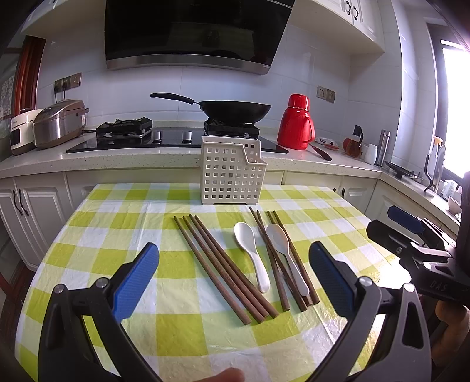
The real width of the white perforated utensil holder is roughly 14.4 cm.
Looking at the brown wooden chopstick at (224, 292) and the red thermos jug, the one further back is the red thermos jug.
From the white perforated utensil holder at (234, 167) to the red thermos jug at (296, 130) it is 43.5 cm.
